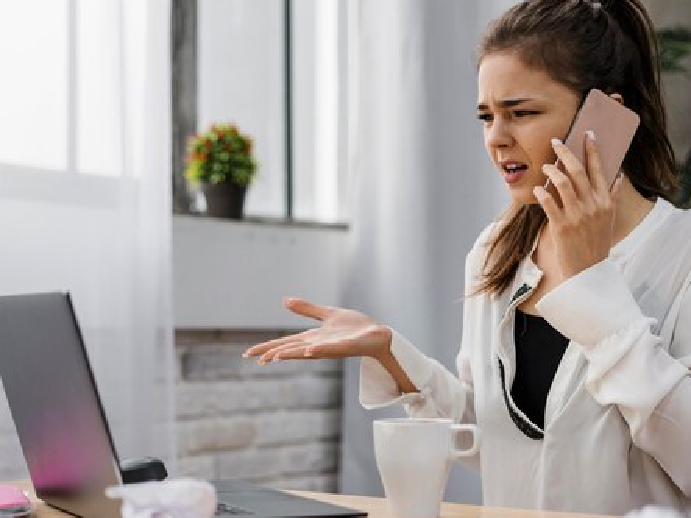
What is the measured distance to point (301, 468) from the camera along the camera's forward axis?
3204mm

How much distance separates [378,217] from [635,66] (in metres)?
1.53

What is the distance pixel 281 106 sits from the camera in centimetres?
329

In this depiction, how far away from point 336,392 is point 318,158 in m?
0.60

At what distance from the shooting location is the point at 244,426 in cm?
301

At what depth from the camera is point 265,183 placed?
128 inches

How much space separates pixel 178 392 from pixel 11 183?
669 mm

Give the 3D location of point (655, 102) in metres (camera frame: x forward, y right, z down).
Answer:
(1.78, 0.42, -0.21)

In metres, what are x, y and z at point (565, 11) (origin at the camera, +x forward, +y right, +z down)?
(1.74, 0.29, -0.32)

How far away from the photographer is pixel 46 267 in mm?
2400

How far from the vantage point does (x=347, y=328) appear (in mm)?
1565

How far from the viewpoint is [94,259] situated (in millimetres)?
2483

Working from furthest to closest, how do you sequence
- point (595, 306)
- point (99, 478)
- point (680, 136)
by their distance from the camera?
point (680, 136) → point (595, 306) → point (99, 478)

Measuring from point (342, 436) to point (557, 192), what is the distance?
181 centimetres

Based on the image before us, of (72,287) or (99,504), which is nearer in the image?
(99,504)

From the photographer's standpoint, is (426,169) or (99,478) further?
(426,169)

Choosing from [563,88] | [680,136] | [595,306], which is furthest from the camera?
[680,136]

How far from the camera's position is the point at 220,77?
3131 millimetres

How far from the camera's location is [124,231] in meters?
2.55

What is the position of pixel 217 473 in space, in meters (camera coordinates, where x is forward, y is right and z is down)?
(2.93, -0.28, 0.47)

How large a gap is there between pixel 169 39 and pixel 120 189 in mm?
328

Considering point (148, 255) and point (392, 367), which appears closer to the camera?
point (392, 367)

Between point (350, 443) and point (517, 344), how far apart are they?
155cm
